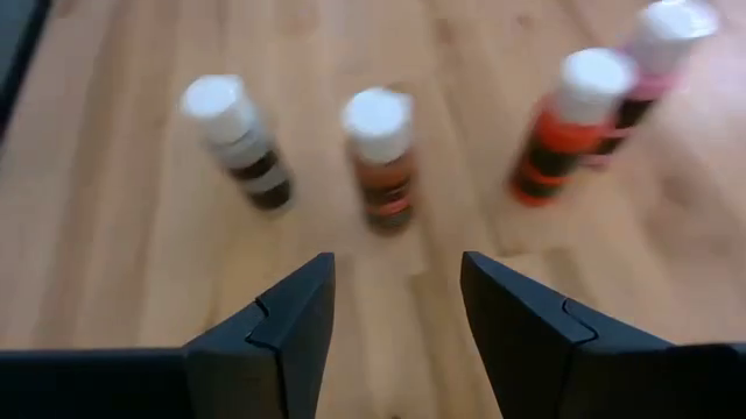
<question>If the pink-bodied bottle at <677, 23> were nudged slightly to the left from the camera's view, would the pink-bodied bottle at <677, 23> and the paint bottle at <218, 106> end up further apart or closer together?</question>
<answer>Closer together</answer>
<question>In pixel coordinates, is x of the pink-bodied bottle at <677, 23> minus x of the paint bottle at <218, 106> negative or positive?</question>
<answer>Positive</answer>
